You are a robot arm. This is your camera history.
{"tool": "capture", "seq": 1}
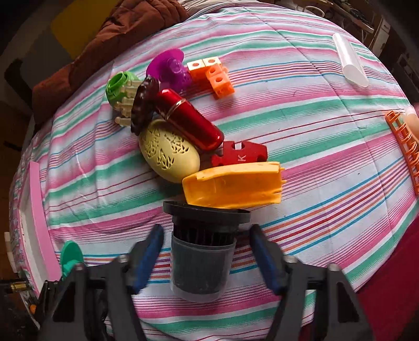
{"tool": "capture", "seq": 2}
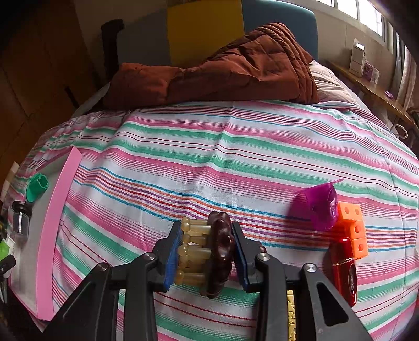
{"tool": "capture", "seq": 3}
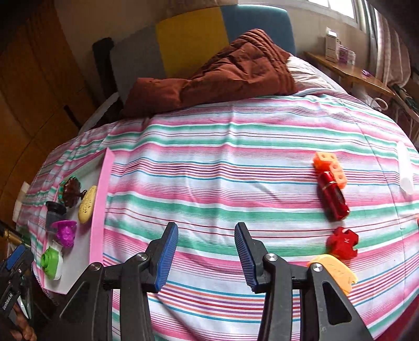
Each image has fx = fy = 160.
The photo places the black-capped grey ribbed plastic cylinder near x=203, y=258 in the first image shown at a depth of 80 mm.
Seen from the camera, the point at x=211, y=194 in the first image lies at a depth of 105 mm.
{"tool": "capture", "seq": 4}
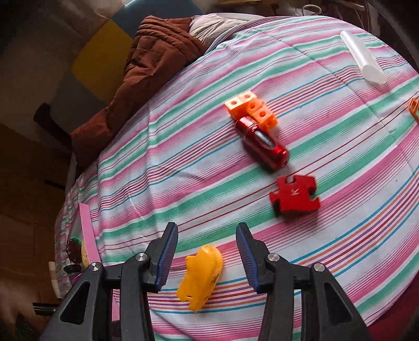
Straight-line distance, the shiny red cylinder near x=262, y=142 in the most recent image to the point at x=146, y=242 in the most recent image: 190 mm.
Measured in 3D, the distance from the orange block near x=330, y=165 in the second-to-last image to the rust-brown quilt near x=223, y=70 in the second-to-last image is 320 mm.
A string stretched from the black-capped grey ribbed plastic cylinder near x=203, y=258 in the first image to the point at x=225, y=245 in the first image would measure 14 mm.
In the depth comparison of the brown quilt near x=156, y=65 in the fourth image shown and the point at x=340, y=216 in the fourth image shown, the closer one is the point at x=340, y=216 in the fourth image shown.
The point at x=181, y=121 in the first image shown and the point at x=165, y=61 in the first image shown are 95 mm apart.
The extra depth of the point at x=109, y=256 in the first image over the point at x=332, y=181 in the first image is 26 mm.
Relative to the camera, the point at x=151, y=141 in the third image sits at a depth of 300 mm.
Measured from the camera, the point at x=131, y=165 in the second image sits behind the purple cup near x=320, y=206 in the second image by 89 mm.
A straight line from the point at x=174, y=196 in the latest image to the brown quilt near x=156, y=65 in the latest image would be 321 mm long.
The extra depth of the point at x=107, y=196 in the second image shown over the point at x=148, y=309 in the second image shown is 132 mm.
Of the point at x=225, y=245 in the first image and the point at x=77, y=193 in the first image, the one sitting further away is the point at x=77, y=193 in the first image.
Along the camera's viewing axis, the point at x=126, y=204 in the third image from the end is 169 mm out.
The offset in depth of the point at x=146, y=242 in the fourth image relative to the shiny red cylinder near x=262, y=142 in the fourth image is 56 mm.
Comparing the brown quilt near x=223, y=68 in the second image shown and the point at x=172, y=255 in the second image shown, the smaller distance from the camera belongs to the point at x=172, y=255 in the second image shown.
